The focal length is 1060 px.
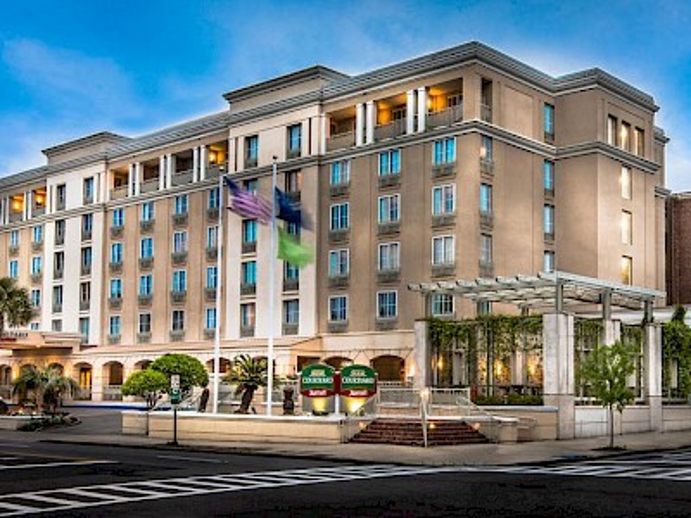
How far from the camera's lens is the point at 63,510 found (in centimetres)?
1897

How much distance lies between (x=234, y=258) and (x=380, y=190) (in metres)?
13.4

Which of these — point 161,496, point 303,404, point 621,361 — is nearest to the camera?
point 161,496

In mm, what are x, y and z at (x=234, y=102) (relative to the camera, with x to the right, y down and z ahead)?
(-7674, -10808, 74052)

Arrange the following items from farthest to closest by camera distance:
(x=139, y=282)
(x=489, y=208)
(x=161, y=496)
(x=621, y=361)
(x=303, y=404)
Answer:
(x=139, y=282) > (x=489, y=208) > (x=303, y=404) > (x=621, y=361) > (x=161, y=496)

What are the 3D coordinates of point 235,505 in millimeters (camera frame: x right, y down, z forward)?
(-1975, 4449, 19363)

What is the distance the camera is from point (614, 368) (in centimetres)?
3772

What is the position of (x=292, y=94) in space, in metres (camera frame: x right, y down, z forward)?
(-3.42, -10.76, 69.63)

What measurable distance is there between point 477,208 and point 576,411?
20086 millimetres

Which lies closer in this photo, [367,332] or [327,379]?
[327,379]

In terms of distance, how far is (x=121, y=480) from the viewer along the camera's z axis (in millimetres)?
24486

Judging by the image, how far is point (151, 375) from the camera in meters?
51.8

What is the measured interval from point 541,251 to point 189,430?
28916 mm

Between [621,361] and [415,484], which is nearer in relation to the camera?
[415,484]

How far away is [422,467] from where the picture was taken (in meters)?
29.2

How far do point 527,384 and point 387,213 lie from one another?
20.0m

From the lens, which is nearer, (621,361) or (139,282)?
(621,361)

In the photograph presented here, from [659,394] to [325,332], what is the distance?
80.2ft

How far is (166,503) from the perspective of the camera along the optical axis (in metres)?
19.7

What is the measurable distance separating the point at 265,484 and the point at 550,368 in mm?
20533

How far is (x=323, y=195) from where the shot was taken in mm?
66989

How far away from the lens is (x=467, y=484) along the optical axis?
23.3 meters

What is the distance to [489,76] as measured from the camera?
6058 cm
